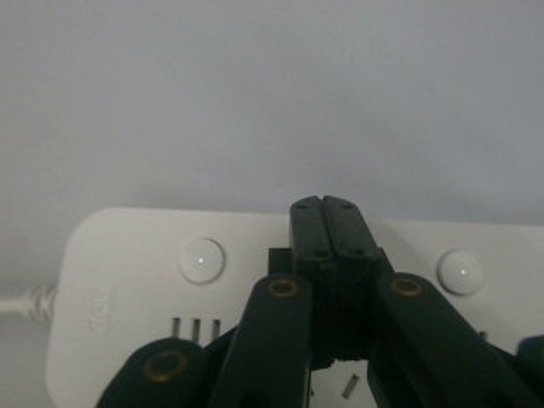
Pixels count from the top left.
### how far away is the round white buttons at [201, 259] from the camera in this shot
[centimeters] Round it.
12 cm

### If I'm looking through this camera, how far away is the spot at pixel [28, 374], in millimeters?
145 mm

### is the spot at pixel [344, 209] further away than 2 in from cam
Yes

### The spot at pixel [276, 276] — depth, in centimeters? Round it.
7 cm

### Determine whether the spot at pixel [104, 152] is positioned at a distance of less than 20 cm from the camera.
Yes

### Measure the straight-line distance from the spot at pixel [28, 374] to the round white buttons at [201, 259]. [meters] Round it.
0.09 m

